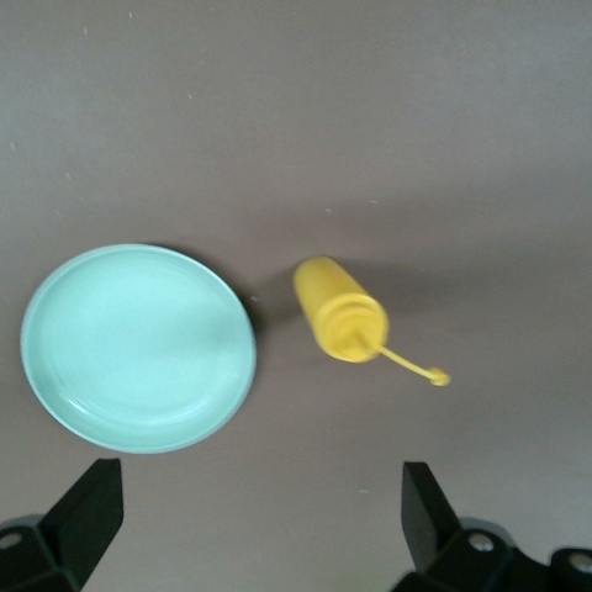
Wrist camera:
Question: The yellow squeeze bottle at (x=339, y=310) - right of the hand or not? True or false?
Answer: True.

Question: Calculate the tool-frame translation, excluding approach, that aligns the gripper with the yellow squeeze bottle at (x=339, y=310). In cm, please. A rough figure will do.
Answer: To line the gripper up with the yellow squeeze bottle at (x=339, y=310) in its own frame, it should move 4 cm to the right and 3 cm up.

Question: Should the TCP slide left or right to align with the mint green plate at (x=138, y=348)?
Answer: Horizontally, the mint green plate at (x=138, y=348) is offset from the gripper to the left.

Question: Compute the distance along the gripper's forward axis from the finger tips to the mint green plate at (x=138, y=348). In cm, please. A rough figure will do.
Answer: The along-axis distance from the fingertips to the mint green plate at (x=138, y=348) works out to 28 cm.

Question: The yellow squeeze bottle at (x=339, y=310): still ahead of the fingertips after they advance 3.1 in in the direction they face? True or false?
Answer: True.

